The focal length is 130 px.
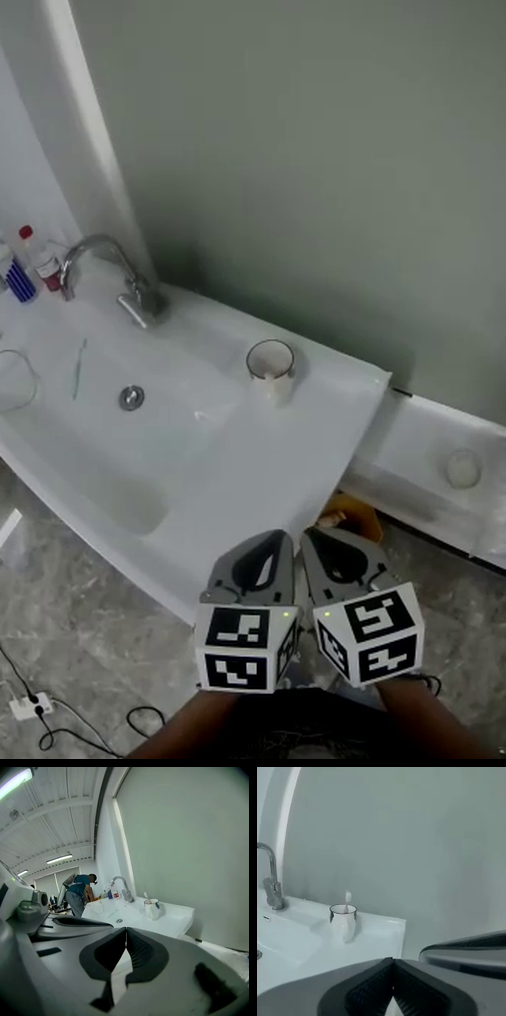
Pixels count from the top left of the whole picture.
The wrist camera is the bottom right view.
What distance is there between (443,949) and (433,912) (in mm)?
556

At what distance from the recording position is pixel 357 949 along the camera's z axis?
341mm

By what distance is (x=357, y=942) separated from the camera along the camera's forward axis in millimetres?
373

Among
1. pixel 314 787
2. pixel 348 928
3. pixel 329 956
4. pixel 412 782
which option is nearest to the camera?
pixel 329 956

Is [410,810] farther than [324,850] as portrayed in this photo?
No

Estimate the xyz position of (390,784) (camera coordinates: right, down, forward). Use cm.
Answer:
(3.4, -52.2, 53.8)

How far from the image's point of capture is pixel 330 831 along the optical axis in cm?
62.1

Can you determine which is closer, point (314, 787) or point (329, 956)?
point (329, 956)

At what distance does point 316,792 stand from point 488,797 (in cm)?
90.2

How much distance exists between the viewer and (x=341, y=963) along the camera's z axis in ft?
0.94

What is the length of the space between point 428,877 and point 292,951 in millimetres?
614

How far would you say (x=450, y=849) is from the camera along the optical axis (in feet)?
1.78

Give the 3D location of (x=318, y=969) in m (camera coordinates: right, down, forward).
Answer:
(-0.147, 0.177, 0.263)

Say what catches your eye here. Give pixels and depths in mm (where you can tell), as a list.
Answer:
- toothbrush (348, 898)
- cup (343, 921): 337 mm

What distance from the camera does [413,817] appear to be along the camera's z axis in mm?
549

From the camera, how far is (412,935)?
0.64 m

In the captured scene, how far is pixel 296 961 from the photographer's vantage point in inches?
13.97

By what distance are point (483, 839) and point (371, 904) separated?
2.082 feet
